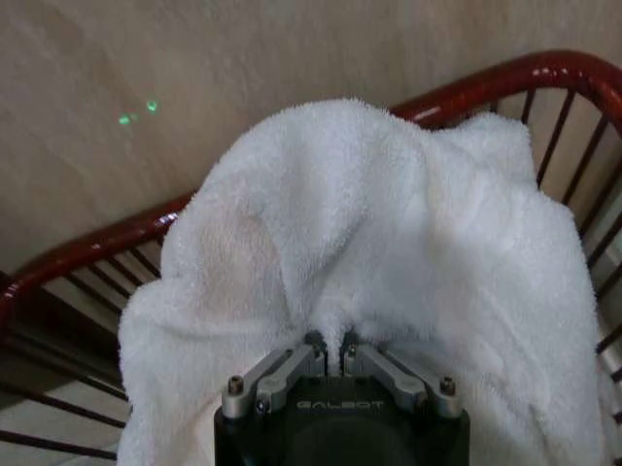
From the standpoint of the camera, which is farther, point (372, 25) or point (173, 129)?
point (173, 129)

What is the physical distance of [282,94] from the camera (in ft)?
0.66

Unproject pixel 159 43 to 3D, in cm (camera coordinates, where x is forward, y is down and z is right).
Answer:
(17.7, -8.3, -8.7)

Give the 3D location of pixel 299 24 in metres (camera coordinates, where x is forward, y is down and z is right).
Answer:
(0.179, -0.091, -0.008)

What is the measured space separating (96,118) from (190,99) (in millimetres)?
60

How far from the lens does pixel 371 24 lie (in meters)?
0.18

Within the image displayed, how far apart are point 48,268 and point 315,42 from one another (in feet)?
0.73

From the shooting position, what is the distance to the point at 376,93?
206mm

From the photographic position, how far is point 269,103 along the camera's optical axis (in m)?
0.20

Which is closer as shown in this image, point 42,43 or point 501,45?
point 42,43

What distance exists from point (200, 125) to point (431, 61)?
0.15 meters

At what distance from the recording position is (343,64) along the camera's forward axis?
0.20 metres

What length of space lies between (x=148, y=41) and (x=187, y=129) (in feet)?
0.15

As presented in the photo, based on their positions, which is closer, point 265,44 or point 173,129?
point 265,44

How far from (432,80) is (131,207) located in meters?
0.22

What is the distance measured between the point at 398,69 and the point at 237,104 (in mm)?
104

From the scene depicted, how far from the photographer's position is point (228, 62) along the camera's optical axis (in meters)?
0.19

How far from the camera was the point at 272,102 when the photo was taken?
20.3cm

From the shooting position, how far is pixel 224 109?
0.20 metres

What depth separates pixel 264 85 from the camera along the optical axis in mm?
198

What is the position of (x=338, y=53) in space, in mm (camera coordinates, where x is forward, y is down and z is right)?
(191, -84, 15)
